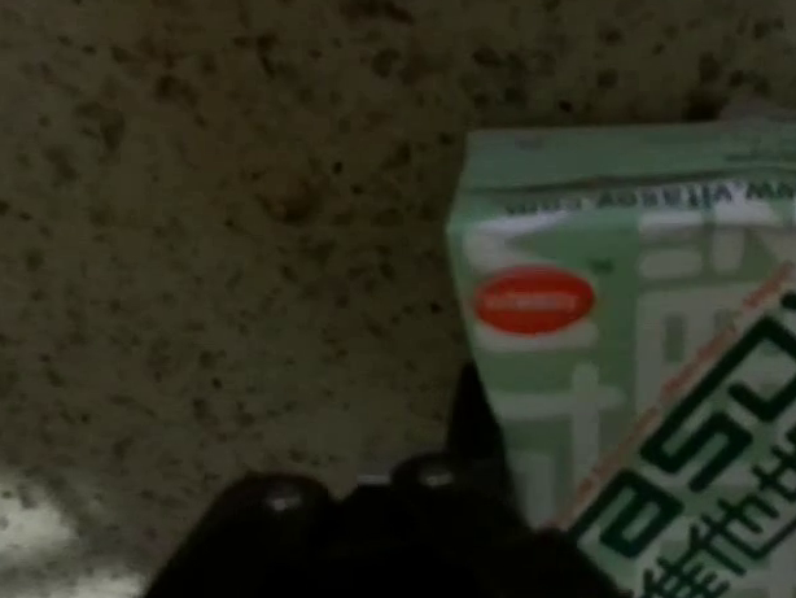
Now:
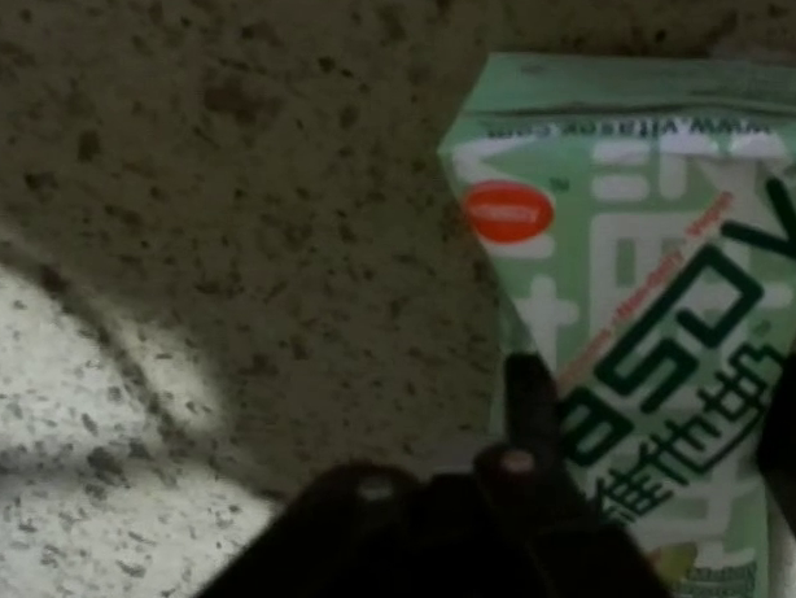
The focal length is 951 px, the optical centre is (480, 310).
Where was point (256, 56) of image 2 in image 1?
out of view
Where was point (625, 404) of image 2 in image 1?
moved
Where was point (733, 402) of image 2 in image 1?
moved
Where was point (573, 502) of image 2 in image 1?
on the gripper
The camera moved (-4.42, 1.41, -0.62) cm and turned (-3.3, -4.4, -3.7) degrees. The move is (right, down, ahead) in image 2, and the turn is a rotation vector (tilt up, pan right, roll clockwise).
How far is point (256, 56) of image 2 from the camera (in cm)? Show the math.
Match in image 1: out of view, so can't triangulate
Depth ≈ 19.4 cm
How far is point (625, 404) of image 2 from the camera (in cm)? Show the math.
Match in image 1: it moved, so can't triangulate
Depth ≈ 15.6 cm
